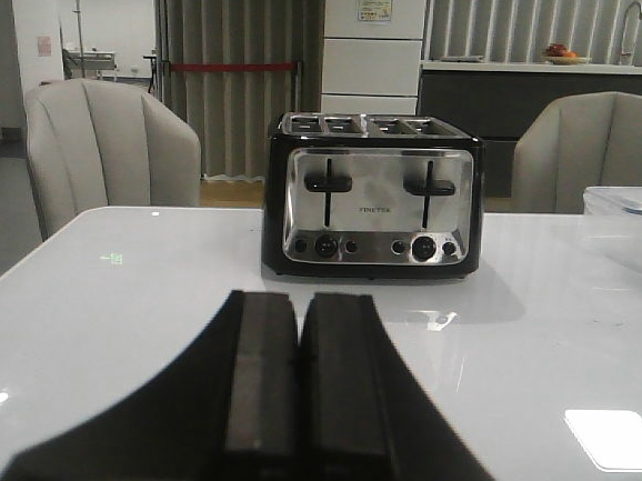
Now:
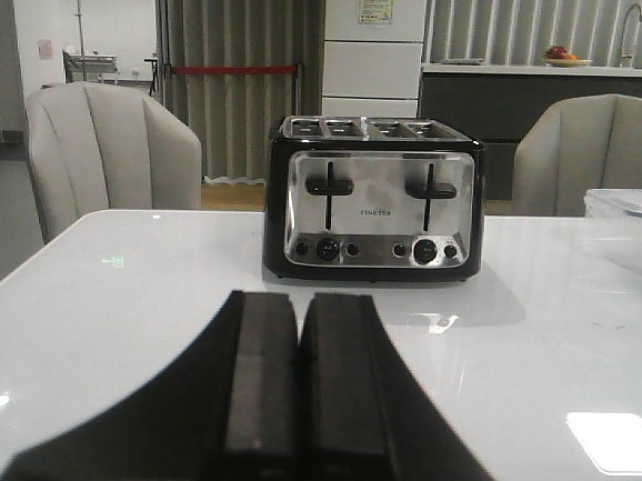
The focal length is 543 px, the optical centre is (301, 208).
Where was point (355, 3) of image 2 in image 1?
[355, 0]
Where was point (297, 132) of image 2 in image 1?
[296, 129]
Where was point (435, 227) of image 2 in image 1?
[434, 224]
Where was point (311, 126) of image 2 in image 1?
[310, 123]
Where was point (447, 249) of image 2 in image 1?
[445, 246]
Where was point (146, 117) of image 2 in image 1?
[144, 114]
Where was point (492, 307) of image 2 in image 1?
[491, 304]
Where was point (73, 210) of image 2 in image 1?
[72, 207]
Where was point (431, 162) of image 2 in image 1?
[430, 159]
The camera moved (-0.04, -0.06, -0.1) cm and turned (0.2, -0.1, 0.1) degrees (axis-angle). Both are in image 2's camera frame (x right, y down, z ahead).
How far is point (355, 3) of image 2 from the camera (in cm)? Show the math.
Match in image 1: (355, 0)
Lens distortion: small
Corrected for the turn = (355, 0) rotated by (-0.2, 0.1, -0.1) degrees = (356, 2)
Parallax in x = 356 - 355 = 1 px, too small to triangulate
Estimated depth ≈ 317.3 cm
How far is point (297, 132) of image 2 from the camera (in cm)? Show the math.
Match in image 1: (296, 129)
Lens distortion: small
Corrected for the turn = (296, 129) rotated by (-0.2, 0.1, -0.1) degrees = (297, 131)
Parallax in y = 131 - 132 = -1 px, too small to triangulate
Estimated depth ≈ 68.6 cm
